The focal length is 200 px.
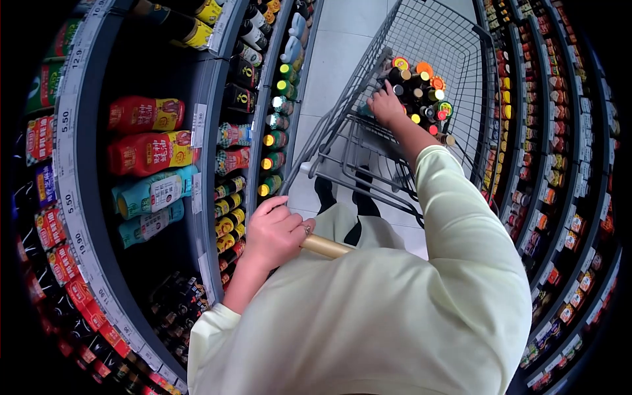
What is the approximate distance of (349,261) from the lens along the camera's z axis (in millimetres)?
230

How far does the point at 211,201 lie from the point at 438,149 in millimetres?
509

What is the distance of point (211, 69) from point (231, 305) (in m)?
0.494

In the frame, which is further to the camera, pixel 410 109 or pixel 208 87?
pixel 410 109

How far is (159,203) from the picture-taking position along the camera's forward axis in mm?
307

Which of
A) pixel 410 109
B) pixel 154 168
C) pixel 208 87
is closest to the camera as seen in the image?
pixel 154 168

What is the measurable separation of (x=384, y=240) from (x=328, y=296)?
339mm

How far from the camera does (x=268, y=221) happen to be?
27.7 centimetres

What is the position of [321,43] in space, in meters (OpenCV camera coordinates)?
(0.002, -0.970, 1.028)

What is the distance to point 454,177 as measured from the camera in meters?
0.230

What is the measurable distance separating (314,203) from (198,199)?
0.885m

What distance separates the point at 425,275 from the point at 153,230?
533 mm

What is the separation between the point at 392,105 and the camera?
43.9 centimetres

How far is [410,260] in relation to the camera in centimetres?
21.0

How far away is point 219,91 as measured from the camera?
379 millimetres

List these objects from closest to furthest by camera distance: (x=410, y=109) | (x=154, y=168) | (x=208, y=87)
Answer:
(x=154, y=168), (x=208, y=87), (x=410, y=109)

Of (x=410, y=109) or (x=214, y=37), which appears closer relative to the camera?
(x=214, y=37)

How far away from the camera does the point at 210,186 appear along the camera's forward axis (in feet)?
1.459

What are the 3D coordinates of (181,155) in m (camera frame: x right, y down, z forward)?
(-0.296, -0.083, 0.347)

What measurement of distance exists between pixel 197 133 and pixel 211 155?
0.219ft

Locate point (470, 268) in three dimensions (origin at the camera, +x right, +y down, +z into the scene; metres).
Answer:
(0.131, 0.065, 0.132)

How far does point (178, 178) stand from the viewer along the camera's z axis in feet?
1.160
